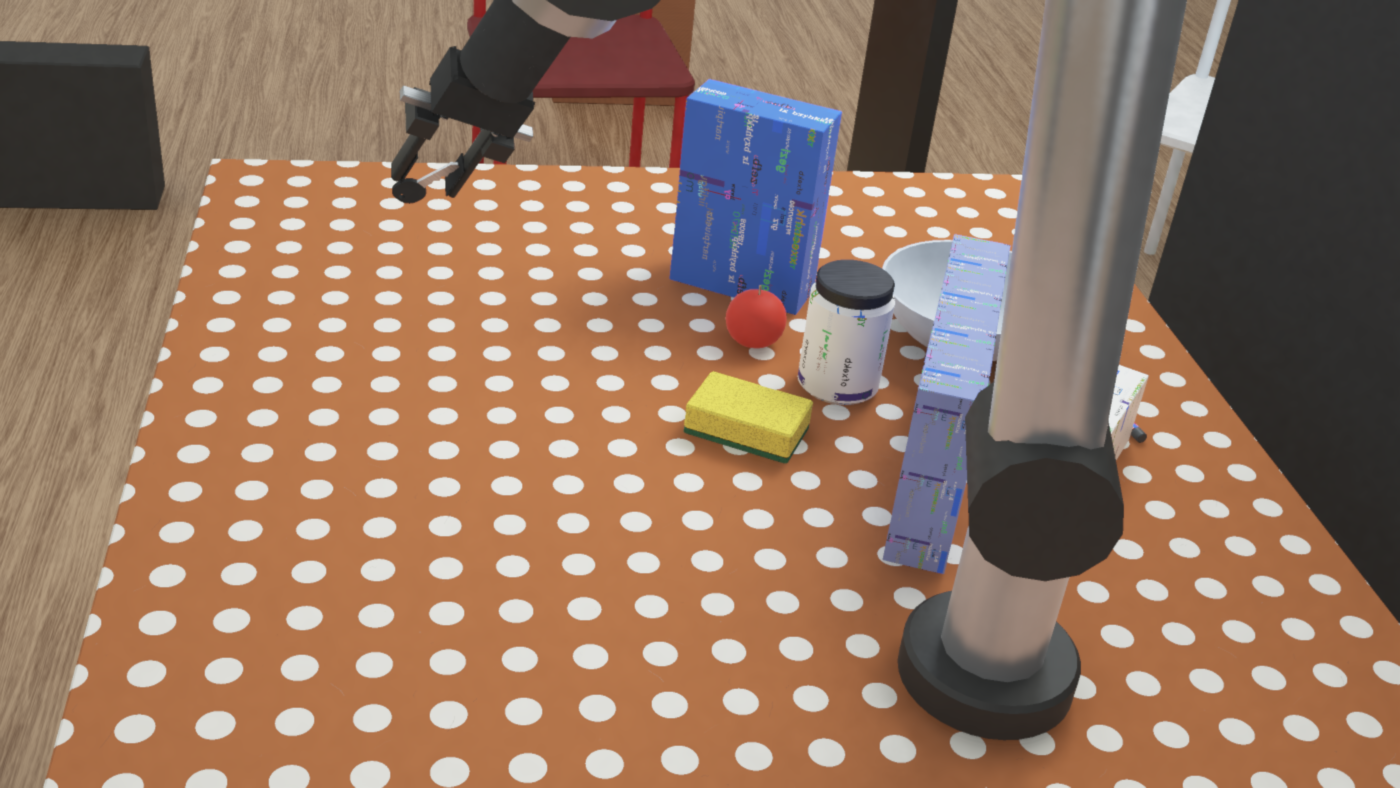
**Is the sponge at (x=748, y=417) nearer the camera than the key at (x=417, y=188), or is it the reverse?**
the key

**quick check: the jar at (x=846, y=332) or the surface at (x=795, y=71) closer to cam?**
the jar at (x=846, y=332)

**How far is the box at (x=947, y=405) from me, looking through this camera?**
3.8 ft

**The surface at (x=948, y=350) is how far from the camera?**
3.9 ft

**closer to camera: the surface at (x=747, y=604) or the surface at (x=709, y=204)?**
the surface at (x=747, y=604)

**what is distance of the surface at (x=73, y=758) to the camera**
3.3 ft

